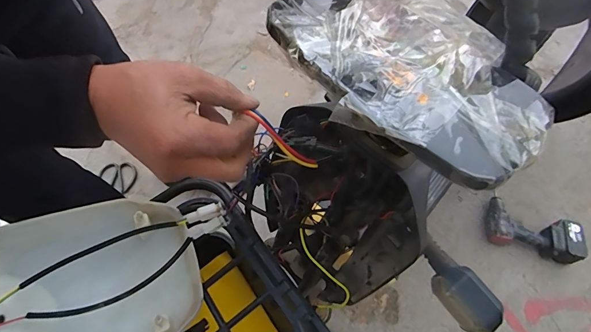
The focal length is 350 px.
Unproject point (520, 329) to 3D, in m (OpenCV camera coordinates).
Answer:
(0.593, 0.429, 0.964)

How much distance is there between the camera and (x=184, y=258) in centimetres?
37.9

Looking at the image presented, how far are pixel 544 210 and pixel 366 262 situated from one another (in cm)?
103.2

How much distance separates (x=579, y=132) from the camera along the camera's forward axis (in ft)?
4.046

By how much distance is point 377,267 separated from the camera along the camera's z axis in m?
0.363

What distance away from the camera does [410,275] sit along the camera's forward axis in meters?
0.974

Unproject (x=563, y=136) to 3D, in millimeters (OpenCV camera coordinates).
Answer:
(923, -104, 1226)

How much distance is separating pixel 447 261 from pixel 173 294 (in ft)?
0.882

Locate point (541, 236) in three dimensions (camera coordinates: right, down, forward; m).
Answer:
(0.702, 0.200, 1.031)

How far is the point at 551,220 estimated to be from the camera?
3.648ft

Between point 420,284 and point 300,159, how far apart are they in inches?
31.79

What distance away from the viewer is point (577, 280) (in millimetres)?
1032

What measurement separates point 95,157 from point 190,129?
989 millimetres

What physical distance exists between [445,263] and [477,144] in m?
0.178

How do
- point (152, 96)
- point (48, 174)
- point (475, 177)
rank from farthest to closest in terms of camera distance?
point (48, 174) → point (152, 96) → point (475, 177)

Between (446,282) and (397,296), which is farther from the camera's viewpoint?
(397,296)

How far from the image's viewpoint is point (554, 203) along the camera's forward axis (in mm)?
1135

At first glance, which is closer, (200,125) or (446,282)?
(200,125)

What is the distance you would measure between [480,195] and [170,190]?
1019 mm

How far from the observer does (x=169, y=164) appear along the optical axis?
0.821 feet

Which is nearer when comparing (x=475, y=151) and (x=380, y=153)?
(x=475, y=151)

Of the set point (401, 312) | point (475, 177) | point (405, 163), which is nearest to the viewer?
point (475, 177)

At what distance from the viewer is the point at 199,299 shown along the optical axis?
1.155 feet
